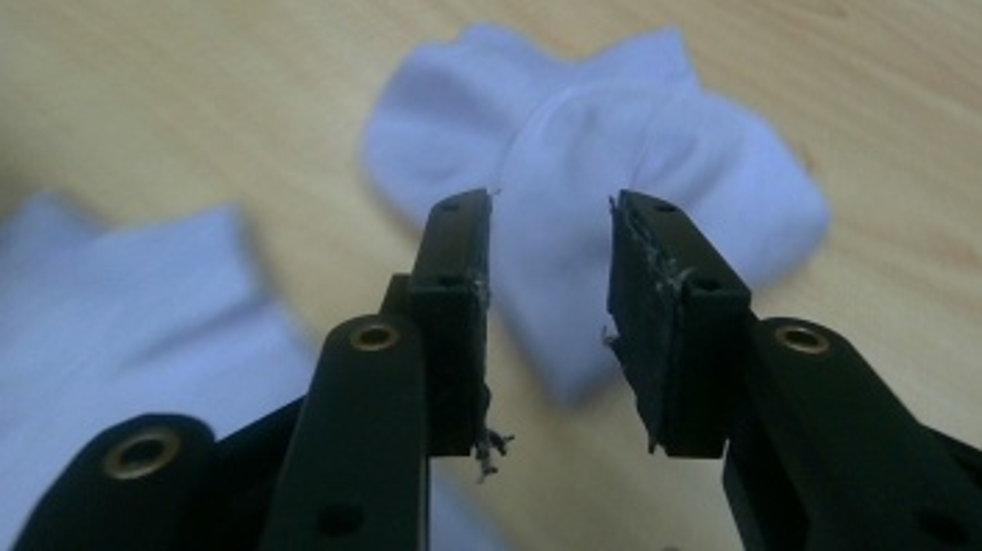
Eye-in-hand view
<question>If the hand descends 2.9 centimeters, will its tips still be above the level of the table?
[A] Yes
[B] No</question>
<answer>[A] Yes</answer>
